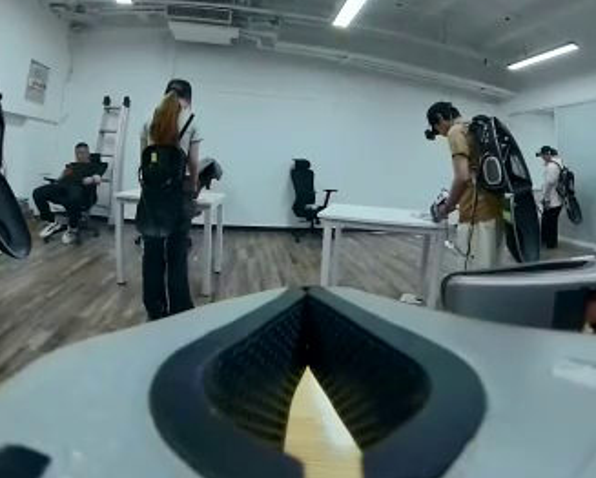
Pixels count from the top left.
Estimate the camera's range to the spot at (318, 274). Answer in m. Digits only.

2.76

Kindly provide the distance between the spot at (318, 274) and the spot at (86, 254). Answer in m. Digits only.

2.31

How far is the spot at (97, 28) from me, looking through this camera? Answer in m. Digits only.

2.82

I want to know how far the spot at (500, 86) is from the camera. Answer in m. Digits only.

4.00

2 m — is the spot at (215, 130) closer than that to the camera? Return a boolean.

false

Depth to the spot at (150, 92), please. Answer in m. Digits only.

3.27

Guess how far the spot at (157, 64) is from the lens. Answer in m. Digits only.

3.19

